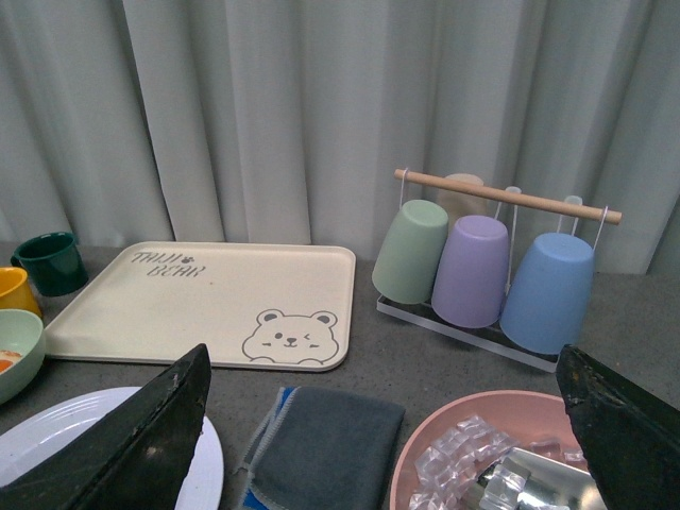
Q: find the forward offset of the grey cloth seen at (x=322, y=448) from the fingertips along the tool axis
Report lengths in cm. No need to be exact. Digits only.
A: 16
Q: Which direction, left or right, aligns the end effector with the plate seen at (x=48, y=430)?
A: left
Q: how far sideways is the pink bowl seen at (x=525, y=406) from the tool tip
Report lengths in cm. No need to be exact. Digits only. Positive means right.
A: 13
Q: What's the range from the camera to the cup rack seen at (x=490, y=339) in cm? No need to be exact. Digits only.
A: 50
